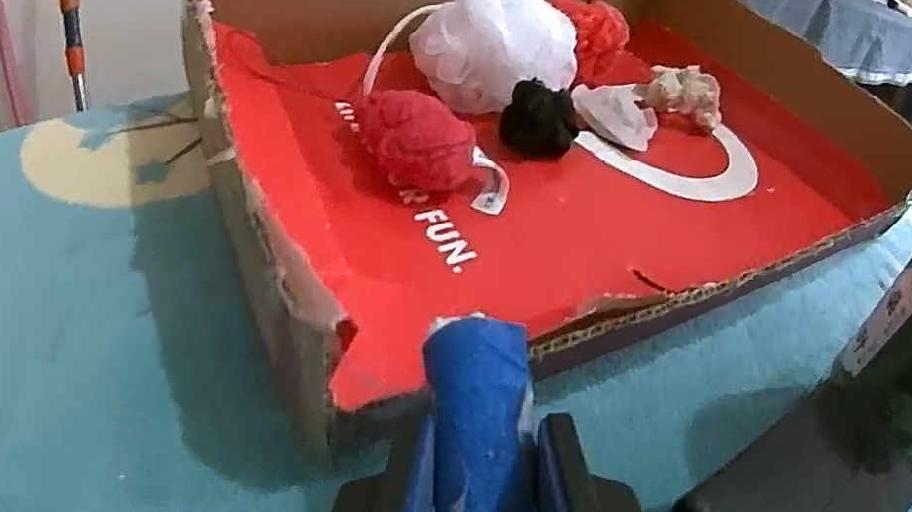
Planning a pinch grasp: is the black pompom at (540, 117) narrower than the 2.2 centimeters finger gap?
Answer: no
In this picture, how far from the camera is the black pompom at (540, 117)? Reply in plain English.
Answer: Maybe 28.3 centimeters.
